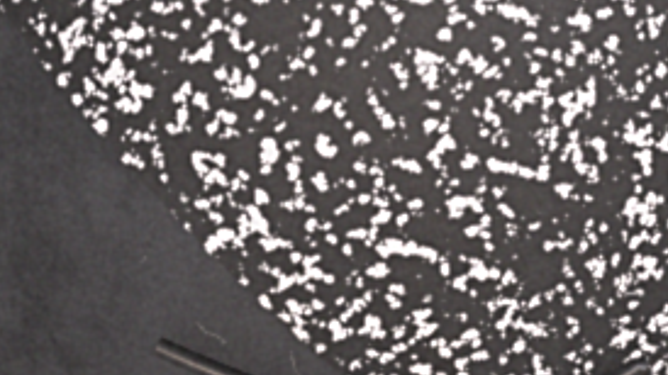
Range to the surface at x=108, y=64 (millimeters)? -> 135 mm.
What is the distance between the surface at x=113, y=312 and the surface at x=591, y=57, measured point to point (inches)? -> 6.6 in.
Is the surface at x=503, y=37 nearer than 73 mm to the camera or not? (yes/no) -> No.
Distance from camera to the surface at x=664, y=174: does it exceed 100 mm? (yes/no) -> Yes.
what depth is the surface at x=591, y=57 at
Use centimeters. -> 12.5 cm.
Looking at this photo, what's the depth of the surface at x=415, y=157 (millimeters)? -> 136 mm.
